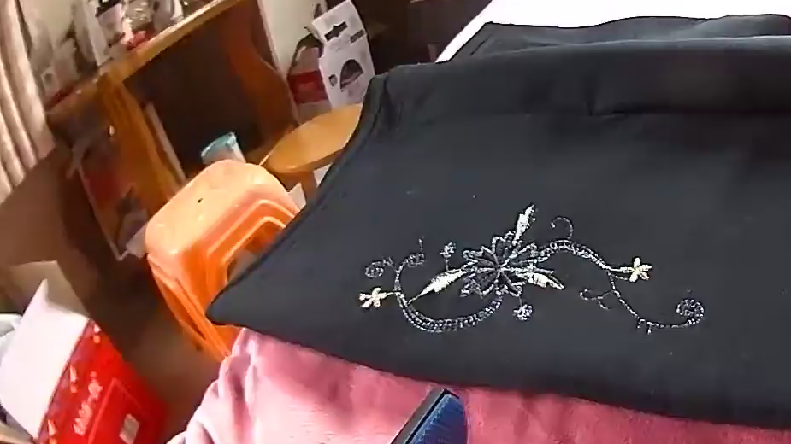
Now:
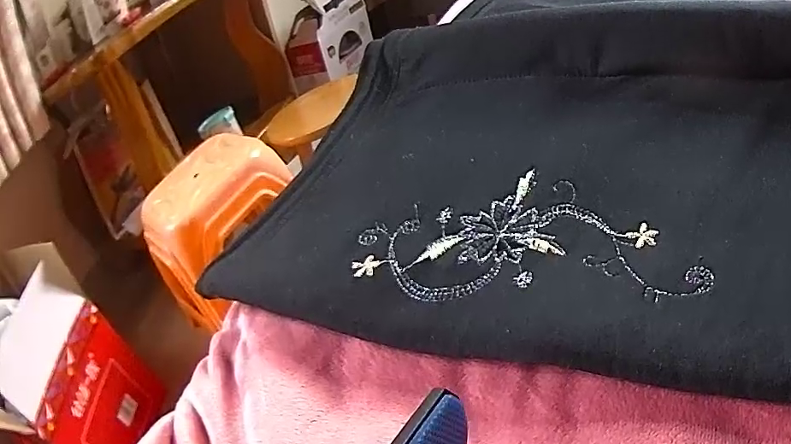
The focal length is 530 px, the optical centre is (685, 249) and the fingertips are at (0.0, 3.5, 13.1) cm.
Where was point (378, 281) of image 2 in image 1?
[385, 312]
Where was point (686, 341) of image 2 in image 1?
[676, 370]
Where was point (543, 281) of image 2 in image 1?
[542, 313]
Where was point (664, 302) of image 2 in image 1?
[656, 333]
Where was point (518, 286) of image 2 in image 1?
[519, 318]
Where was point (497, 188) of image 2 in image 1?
[498, 224]
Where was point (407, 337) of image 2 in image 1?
[413, 366]
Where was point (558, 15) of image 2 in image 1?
[554, 55]
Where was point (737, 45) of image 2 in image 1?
[727, 83]
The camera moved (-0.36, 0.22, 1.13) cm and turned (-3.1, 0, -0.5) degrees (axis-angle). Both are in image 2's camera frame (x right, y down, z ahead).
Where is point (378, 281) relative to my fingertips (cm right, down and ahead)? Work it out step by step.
Match in image 1: (385, 312)
Lens distortion: too large to triangulate
Depth by eye ≈ 19.5 cm
Right of the camera ≈ -12.9 cm
Down from the camera ≈ 1.3 cm
From the fingertips = (right, down, depth) - fingertips = (-12.9, 1.3, 19.5) - (0.0, 3.5, 13.1) = (-12.9, -2.2, 6.4) cm
Between the fingers? no
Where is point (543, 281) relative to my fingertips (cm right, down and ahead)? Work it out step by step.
Match in image 1: (542, 313)
Lens distortion: small
Corrected for the turn = (542, 313) rotated by (3.1, 0, 0.5) degrees = (542, 283)
Shift in y = 283 - 281 = 2 px, too small to triangulate
Depth by eye ≈ 19.8 cm
Right of the camera ≈ -5.5 cm
Down from the camera ≈ 1.2 cm
From the fingertips = (right, down, depth) - fingertips = (-5.5, 1.2, 19.8) - (0.0, 3.5, 13.1) = (-5.5, -2.3, 6.7) cm
Between the fingers? no
